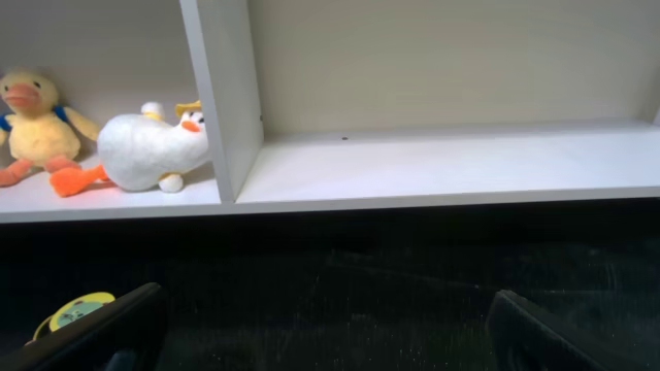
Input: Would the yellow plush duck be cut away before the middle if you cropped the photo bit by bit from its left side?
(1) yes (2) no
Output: 1
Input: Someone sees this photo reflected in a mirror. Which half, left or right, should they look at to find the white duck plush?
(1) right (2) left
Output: 1
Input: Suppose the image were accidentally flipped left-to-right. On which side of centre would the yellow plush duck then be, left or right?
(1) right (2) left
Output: 1
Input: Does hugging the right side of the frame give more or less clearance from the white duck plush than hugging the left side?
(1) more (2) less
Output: 1
